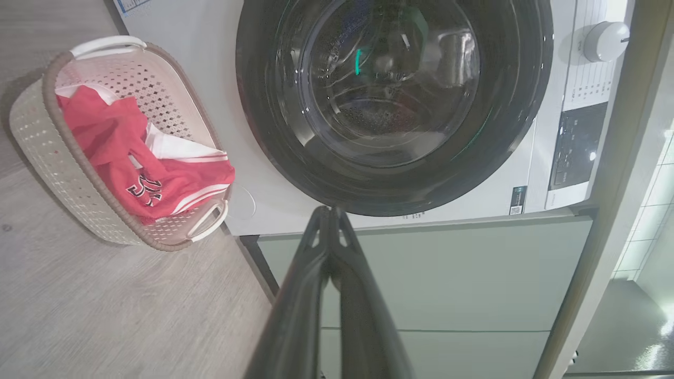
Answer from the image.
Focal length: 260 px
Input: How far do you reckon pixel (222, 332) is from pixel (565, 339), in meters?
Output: Close to 0.960 m.
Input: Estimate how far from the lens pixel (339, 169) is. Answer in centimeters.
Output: 52.7 cm from the camera.
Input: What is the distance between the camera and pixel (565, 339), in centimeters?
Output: Looks like 69.5 cm.
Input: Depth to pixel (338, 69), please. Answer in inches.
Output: Roughly 19.3 in from the viewpoint.
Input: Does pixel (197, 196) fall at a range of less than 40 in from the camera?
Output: yep
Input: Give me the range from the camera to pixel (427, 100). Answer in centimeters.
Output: Pixel (427, 100) sits about 47.3 cm away.
